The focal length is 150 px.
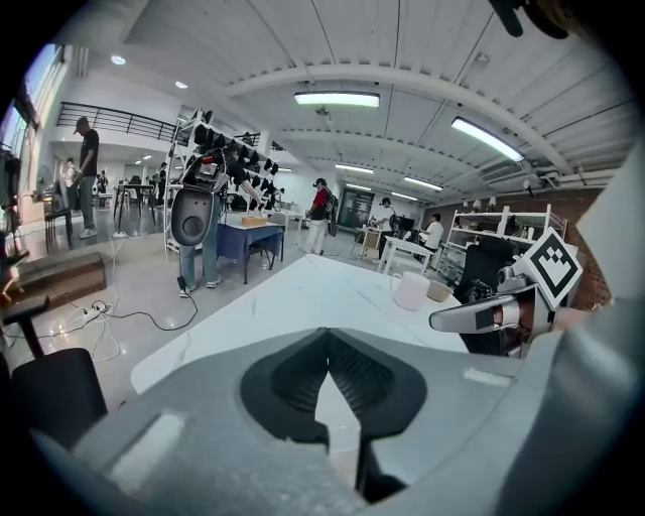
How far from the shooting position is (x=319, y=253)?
320.7cm

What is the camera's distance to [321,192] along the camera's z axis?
2.721 metres

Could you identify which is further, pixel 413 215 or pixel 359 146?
pixel 413 215

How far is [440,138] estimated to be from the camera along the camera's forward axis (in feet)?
6.769

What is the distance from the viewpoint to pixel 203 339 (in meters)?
0.178

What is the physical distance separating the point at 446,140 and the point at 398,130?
96.9cm

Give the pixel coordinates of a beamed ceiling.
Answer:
(424, 45)

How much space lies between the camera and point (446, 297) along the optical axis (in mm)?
464

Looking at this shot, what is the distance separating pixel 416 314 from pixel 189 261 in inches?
67.42

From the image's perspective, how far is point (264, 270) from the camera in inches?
81.34

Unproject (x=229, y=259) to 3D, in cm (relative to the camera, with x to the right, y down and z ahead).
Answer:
(-146.0, 9.0, 210.9)

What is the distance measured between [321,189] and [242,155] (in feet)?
4.968

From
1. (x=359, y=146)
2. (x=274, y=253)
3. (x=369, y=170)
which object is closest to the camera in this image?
(x=274, y=253)

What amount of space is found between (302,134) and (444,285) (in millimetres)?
4289

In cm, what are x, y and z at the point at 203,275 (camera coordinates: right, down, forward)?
(-145.7, 26.4, 153.4)

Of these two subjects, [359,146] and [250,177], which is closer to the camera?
[250,177]

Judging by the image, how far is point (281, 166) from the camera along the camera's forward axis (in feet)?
17.102

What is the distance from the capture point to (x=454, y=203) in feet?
13.490
